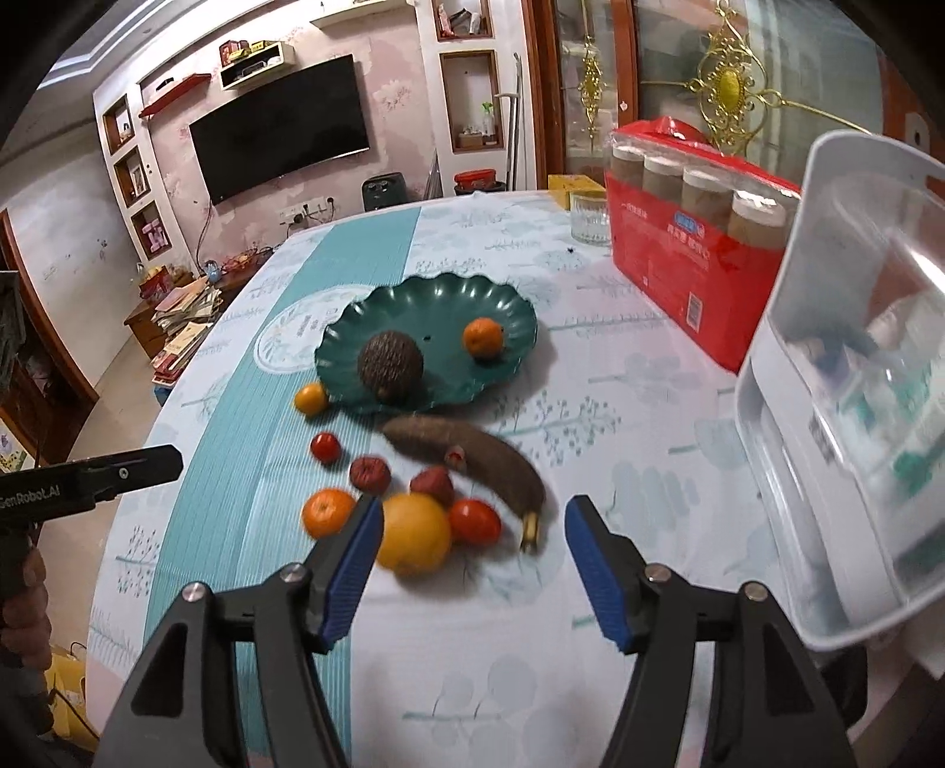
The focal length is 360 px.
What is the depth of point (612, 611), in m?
0.069
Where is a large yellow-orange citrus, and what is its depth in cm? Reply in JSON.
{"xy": [414, 541], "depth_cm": 20.0}
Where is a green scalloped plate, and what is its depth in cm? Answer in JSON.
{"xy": [414, 302], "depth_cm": 44.5}
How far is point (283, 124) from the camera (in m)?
1.336
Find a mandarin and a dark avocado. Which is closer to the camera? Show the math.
Mandarin: pixel (483, 337), depth ~ 33.8 cm
Dark avocado: pixel (390, 367), depth ~ 29.5 cm
Depths: 29.5 < 33.8
Answer: dark avocado
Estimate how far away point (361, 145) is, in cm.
153.6
